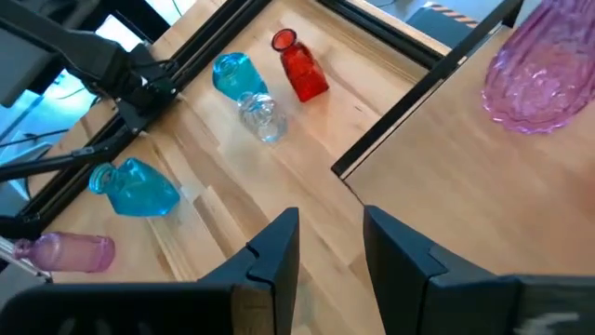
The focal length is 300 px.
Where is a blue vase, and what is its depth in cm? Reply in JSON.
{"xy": [143, 195], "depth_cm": 45.5}
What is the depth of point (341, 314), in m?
0.373
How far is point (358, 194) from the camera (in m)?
0.264
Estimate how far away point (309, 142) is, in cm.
46.9
